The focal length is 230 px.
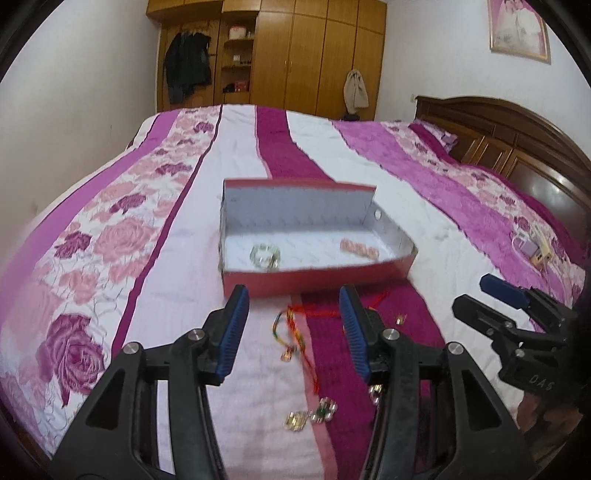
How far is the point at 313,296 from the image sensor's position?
0.271 metres

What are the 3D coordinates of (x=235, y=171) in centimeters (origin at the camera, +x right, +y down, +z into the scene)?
(-15.5, -17.6, 59.2)

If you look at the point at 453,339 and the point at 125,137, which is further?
the point at 125,137

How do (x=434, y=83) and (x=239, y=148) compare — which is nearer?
(x=239, y=148)

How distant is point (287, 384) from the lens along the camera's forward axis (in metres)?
0.179

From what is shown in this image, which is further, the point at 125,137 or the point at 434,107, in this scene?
the point at 125,137

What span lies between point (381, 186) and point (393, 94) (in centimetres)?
227.4

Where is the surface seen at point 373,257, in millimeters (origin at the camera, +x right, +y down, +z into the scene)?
(130, 36, 344)

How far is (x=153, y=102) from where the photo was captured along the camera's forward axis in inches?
91.24

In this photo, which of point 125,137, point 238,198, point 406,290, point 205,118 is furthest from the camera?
point 125,137

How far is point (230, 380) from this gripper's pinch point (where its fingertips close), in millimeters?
123

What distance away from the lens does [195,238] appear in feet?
1.109

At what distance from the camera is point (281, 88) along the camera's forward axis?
2.226 meters

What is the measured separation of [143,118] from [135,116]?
20.9cm

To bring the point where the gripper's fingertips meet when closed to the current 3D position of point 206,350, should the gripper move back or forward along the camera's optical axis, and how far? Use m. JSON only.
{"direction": "back", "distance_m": 0.062}

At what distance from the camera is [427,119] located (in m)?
1.518

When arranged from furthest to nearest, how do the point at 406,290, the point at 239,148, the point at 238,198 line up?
1. the point at 239,148
2. the point at 238,198
3. the point at 406,290

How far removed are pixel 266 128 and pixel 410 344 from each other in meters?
1.208

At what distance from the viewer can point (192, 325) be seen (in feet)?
0.700

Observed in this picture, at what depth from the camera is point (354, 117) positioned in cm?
246.0

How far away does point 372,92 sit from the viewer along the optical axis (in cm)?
235.4

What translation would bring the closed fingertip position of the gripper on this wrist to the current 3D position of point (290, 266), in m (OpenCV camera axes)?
(-0.002, 0.008, 0.180)

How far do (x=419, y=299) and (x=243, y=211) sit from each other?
12.09 inches

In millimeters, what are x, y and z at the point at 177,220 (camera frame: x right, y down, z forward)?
(-203, -27, 369)

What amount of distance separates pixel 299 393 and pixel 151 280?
0.746ft

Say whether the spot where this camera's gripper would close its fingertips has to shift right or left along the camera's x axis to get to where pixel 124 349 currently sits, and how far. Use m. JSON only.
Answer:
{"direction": "left", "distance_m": 0.061}

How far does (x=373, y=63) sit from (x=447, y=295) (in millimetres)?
3019
